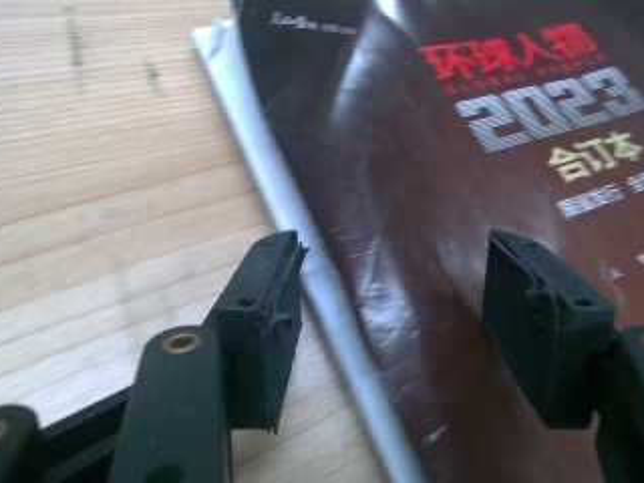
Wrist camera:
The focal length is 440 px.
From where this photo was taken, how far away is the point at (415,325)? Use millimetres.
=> 108
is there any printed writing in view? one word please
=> yes
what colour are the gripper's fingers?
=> the gripper's fingers are black.
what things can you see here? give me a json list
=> ["magazine", "wooden surface", "gripper fingers"]
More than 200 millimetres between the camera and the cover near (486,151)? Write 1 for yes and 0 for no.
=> 0
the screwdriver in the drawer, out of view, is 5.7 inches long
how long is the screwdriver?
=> 5.7 inches
